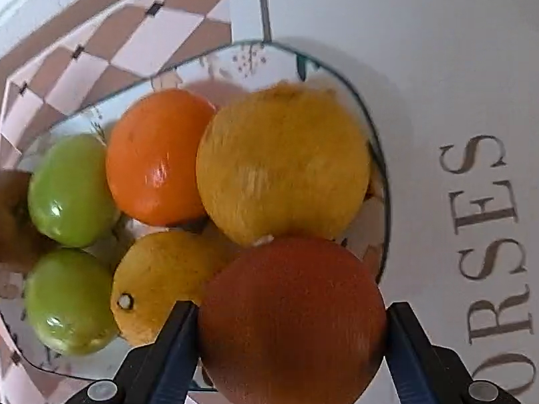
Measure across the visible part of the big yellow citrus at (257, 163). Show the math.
Actual size ≈ 5.9 cm
Opposite edges: (196, 167), (371, 157)
Size in pixels = √((371 - 196)² + (167 - 157)²) = 175 px
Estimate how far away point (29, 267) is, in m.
0.212
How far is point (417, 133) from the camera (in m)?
0.175
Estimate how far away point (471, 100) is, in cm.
16.7
